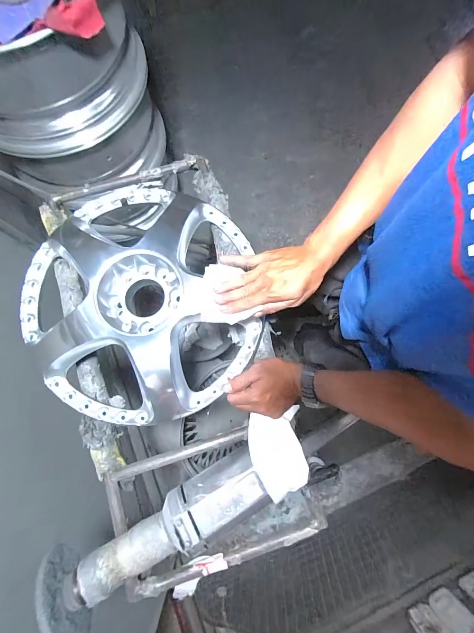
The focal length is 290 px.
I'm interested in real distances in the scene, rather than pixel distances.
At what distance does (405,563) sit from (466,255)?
4.499ft

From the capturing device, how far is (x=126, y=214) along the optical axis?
540 mm

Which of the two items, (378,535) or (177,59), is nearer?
(378,535)

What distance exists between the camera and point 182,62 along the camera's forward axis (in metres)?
1.56

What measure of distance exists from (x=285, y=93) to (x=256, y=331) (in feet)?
4.79

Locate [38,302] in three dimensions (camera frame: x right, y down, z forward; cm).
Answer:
(-34.6, -2.4, 49.7)

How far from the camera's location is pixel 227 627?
103.4 centimetres

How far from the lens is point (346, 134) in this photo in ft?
4.50

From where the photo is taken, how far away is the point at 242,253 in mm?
530

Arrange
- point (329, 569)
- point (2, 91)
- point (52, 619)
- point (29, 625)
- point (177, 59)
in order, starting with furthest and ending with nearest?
1. point (177, 59)
2. point (329, 569)
3. point (29, 625)
4. point (2, 91)
5. point (52, 619)

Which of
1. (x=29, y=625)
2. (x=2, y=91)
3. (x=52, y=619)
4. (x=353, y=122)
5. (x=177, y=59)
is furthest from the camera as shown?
(x=177, y=59)

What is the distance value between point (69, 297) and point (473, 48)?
62.0 cm

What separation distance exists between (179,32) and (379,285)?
1845 millimetres

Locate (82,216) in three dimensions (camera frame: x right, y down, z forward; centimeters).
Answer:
(-28.5, -18.5, 52.7)

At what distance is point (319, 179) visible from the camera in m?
1.35

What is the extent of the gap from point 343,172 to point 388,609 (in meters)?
1.74

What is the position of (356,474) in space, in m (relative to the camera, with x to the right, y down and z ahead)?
(0.474, 0.627, 1.136)

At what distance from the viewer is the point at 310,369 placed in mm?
438

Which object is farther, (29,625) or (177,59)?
(177,59)

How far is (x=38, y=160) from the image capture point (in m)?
0.69

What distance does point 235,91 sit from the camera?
4.639 feet

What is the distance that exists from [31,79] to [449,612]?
1.79m
